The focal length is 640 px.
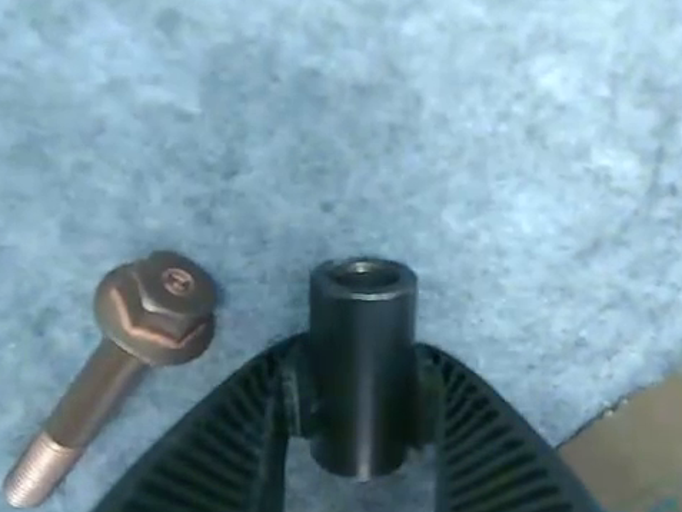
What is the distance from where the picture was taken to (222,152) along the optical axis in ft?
0.349

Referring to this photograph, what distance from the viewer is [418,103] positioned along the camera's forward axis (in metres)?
0.098

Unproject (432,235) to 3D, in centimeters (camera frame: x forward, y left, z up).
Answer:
(10.9, -1.6, 0.4)

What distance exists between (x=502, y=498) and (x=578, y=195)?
0.160 feet

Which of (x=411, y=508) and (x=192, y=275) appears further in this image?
(x=411, y=508)

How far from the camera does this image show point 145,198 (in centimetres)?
11.2

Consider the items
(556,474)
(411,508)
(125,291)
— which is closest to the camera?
(556,474)

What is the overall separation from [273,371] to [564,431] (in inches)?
2.37

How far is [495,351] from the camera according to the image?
0.120m

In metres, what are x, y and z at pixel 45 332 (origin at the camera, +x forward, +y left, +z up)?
(0.129, 0.056, -0.014)

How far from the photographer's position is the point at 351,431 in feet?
0.363

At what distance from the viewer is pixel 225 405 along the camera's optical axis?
0.103 meters

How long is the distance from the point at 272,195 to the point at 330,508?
76 mm

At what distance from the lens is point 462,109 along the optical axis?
0.322 feet

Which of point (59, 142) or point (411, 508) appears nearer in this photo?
point (59, 142)

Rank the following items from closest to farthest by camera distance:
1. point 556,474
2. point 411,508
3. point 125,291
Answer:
1. point 556,474
2. point 125,291
3. point 411,508

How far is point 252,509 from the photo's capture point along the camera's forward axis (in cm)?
8.5

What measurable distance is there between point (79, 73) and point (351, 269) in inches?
2.07

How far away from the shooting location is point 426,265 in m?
0.112

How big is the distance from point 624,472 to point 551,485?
3.5cm

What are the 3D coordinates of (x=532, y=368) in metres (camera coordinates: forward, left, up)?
(0.121, -0.036, -0.021)
